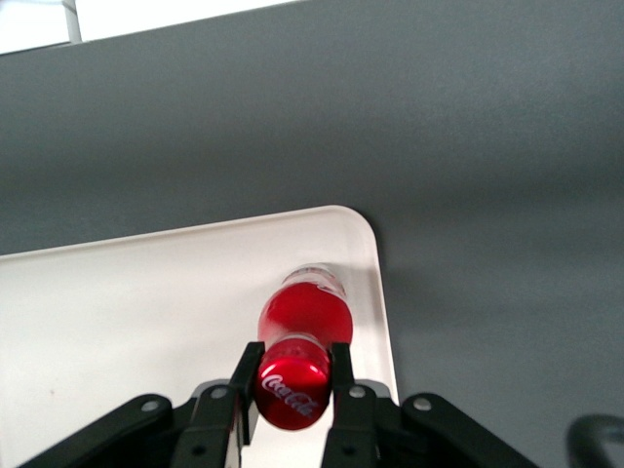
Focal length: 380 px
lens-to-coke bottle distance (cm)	13.7
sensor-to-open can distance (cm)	open can not visible
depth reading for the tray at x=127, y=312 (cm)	33.3
